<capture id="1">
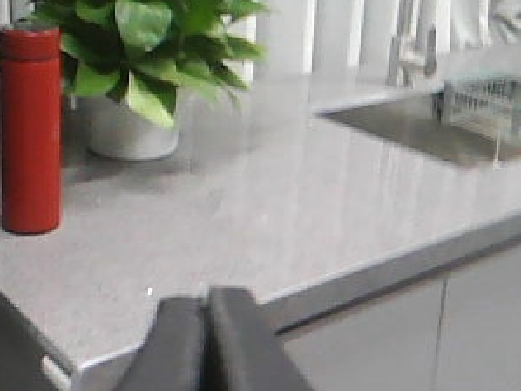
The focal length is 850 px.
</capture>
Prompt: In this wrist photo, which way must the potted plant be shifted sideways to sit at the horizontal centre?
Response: right

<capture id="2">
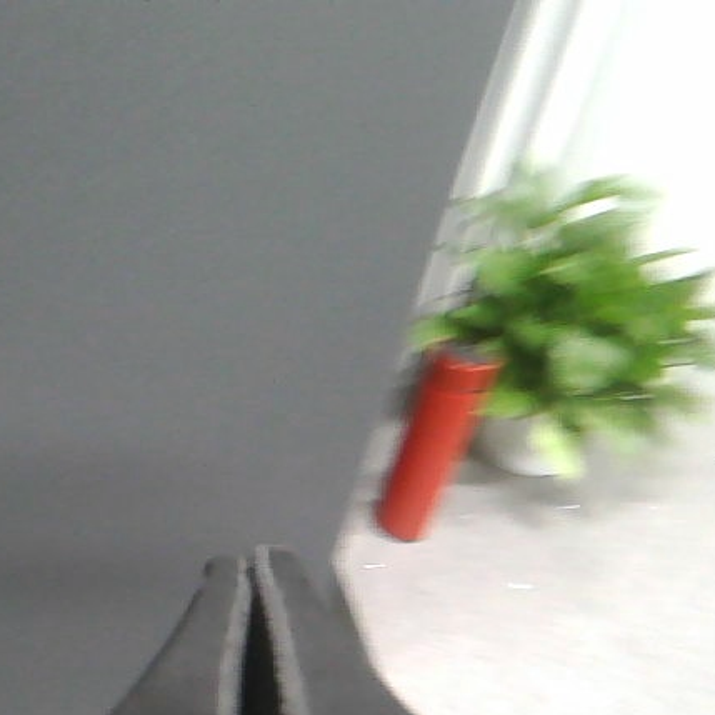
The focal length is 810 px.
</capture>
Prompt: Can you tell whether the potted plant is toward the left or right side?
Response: right

